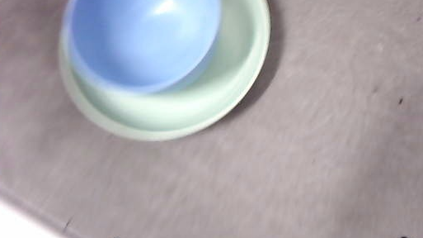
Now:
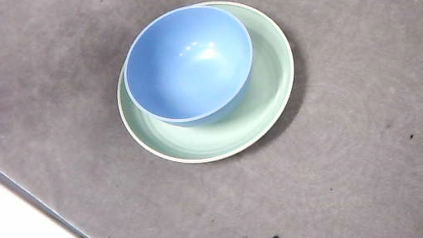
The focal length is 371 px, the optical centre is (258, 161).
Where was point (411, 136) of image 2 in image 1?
[401, 101]
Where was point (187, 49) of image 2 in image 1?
[142, 0]
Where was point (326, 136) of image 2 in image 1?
[308, 102]
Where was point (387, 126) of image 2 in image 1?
[374, 90]
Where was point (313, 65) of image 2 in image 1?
[291, 18]
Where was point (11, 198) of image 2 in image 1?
out of view
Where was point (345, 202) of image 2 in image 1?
[328, 175]
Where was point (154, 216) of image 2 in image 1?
[118, 197]
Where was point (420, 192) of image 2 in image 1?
[409, 163]
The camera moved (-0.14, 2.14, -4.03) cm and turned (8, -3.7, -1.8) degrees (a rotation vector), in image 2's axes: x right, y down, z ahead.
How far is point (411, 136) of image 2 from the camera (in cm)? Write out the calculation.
In image 1: (401, 101)
Lens distortion: small
Without the rotation = (401, 101) rotated by (-8, 3.7, 1.8) degrees = (428, 157)
Disparity in y = 157 − 136 = 21 px
Pixels from centre = 157 − 161 = -4 px
Depth = (focal length × move down − pixels from centre × move ahead) ÷ disparity = (371 × 2.14 − (-4) × (-4.03)) ÷ 21 = (793.94 − 16.12) ÷ 21 = 777.82 ÷ 21 = 37.0 cm
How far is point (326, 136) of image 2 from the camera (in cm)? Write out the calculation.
In image 1: (308, 102)
Lens distortion: small
Without the rotation = (308, 102) rotated by (-8, 3.7, 1.8) degrees = (333, 156)
Disparity in y = 156 − 136 = 20 px
Pixels from centre = 156 − 161 = -5 px
Depth = (focal length × move down − pixels from centre × move ahead) ÷ disparity = (371 × 2.14 − (-5) × (-4.03)) ÷ 20 = (793.94 − 20.15) ÷ 20 = 773.79 ÷ 20 = 38.7 cm
